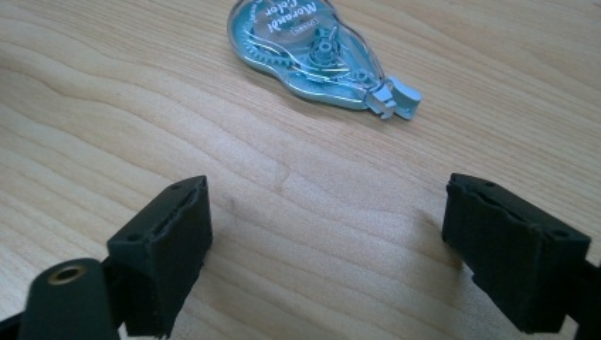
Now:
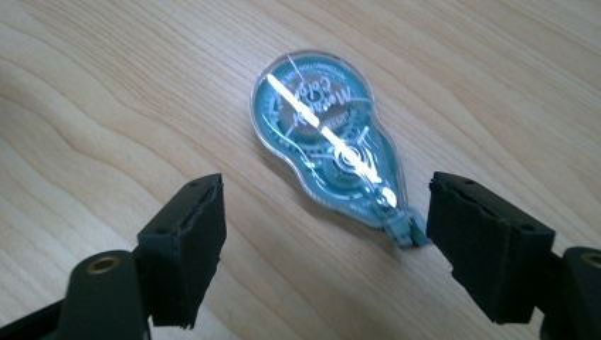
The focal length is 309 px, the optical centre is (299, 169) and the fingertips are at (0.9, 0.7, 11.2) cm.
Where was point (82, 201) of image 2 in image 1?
[74, 133]
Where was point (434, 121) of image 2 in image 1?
[395, 32]
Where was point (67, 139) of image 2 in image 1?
[55, 88]
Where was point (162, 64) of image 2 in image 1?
[143, 25]
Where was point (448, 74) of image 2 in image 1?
[399, 0]
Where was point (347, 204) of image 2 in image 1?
[330, 93]
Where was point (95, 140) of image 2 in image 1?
[83, 86]
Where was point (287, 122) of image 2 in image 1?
[263, 32]
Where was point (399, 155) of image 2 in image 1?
[368, 44]
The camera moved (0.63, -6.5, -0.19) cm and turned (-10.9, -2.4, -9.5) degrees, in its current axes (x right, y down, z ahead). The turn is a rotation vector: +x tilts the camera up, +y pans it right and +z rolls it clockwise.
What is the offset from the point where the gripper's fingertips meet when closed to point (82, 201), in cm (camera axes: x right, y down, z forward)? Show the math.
Same point in image 1: (74, 133)
Lens distortion: small
With the camera's turn undone = (74, 133) rotated by (10.9, 2.4, 9.5) degrees = (96, 36)
Shift in y = 36 − 201 = -165 px
Pixels from centre = 36 − 169 = -133 px
Depth = (focal length × move down − pixels from centre × move ahead) / shift = (309 × (-6.5) − (-133) × (-0.19)) / (-165) = (-2008.5 − 25.27) / (-165) = -2033.77 / (-165) = 12.3 cm
Right of the camera = (x − centre x) × depth / focal length = (82 − 299) × 12.3 / 309 = -8.6 cm
Down from the camera = (y − centre y) × depth / focal length = (201 − 169) × 12.3 / 309 = 1.3 cm
Offset = (right, down, depth) − fingertips = (-8.6, 1.3, 12.3) − (0.9, 0.7, 11.2) = (-9.5, 0.6, 1.1) cm
If I closed now, would that point be between the fingertips? no
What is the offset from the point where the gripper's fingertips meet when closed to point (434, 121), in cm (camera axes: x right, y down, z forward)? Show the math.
Same point in image 1: (395, 32)
Lens distortion: small
With the camera's turn undone = (395, 32) rotated by (10.9, 2.4, 9.5) degrees = (450, -26)
Shift in y = -26 − 121 = -147 px
Pixels from centre = -26 − 169 = -195 px
Depth = (focal length × move down − pixels from centre × move ahead) / shift = (309 × (-6.5) − (-195) × (-0.19)) / (-147) = (-2008.5 − 37.05) / (-147) = -2045.55 / (-147) = 13.9 cm
Right of the camera = (x − centre x) × depth / focal length = (434 − 299) × 13.9 / 309 = 6.1 cm
Down from the camera = (y − centre y) × depth / focal length = (121 − 169) × 13.9 / 309 = -2.2 cm
Offset = (right, down, depth) − fingertips = (6.1, -2.2, 13.9) − (0.9, 0.7, 11.2) = (5.2, -2.9, 2.7) cm
If I closed now, would that point be between the fingertips? no
